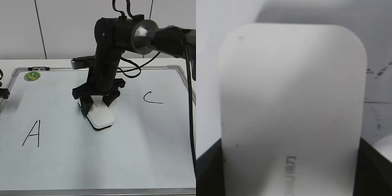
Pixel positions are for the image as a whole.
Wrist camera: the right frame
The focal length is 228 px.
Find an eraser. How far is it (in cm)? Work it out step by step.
Pixel: (290, 112)
Edges: (221, 123), (361, 123)
Apparent span = 361 - 221 = 140 px
Physical span ≈ 5.9 cm
Distance from the camera = focal length × physical span / apparent span = 228 × 5.9 / 140 = 9.6 cm
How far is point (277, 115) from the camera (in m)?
0.10
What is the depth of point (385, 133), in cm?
13.1
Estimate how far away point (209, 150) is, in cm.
10.1
